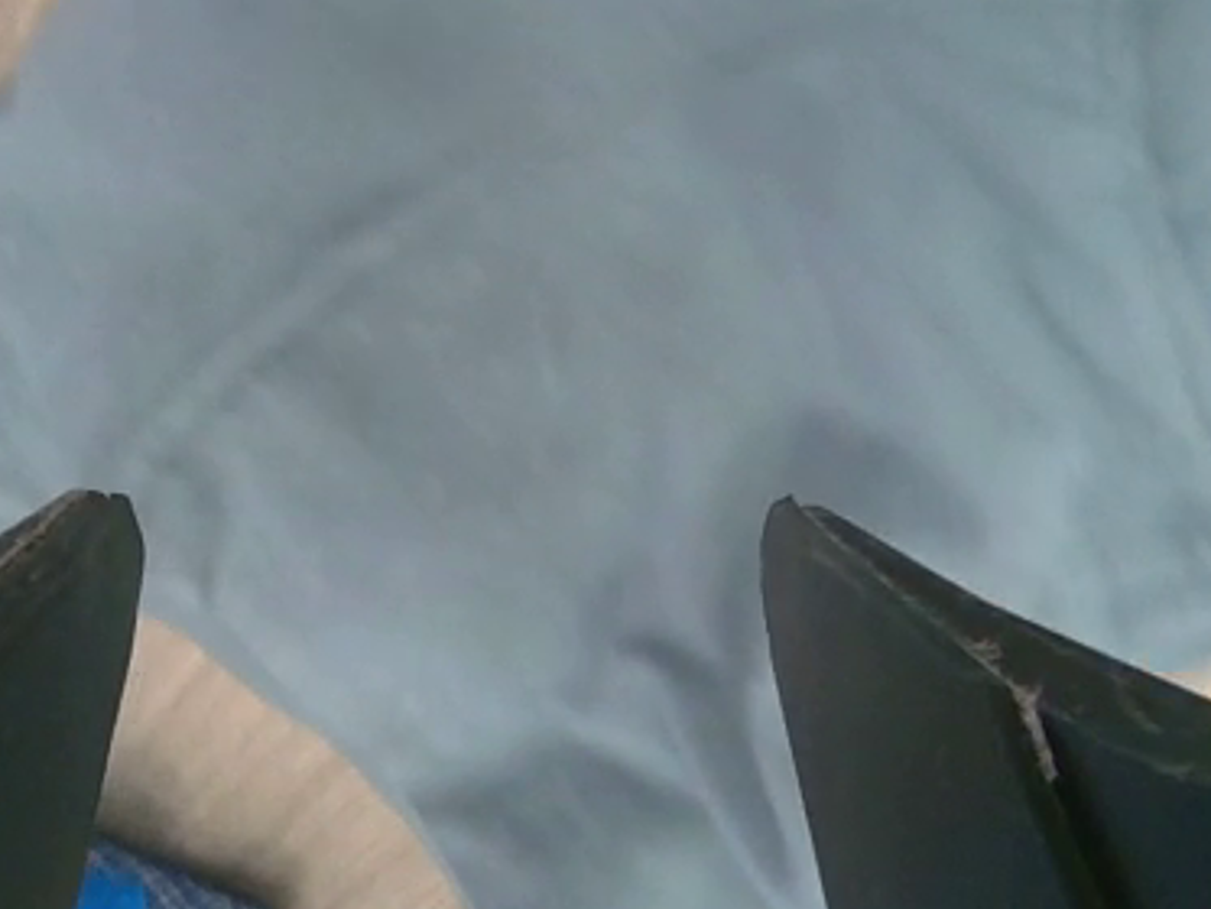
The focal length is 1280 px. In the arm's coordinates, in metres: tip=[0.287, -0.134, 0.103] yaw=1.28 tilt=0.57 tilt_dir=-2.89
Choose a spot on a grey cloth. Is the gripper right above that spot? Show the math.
Grey cloth: pixel (881, 53)
Spot straight below the gripper: (613, 283)
Offset right in the picture ≈ 0.041 m
Offset up in the picture ≈ 0.044 m
Picture right, in the arm's axes = (cos(yaw), sin(yaw)) = (cos(1.28), sin(1.28)) = (0.287, 0.958)
Picture up, in the arm's axes = (-sin(yaw), cos(yaw)) = (-0.958, 0.287)
Move = offset right × picture right + offset up × picture up = 0.041 × (0.287, 0.958) + 0.044 × (-0.958, 0.287) = (-0.030, 0.052) m
Goal = tip + move = (0.287, -0.134) + (-0.030, 0.052) = (0.257, -0.082) m
Distance to move = √((-0.030)² + 0.052²) = 0.060 m
Lined up (within 0.02 m)? 0.060 ≥ 0.02, so no
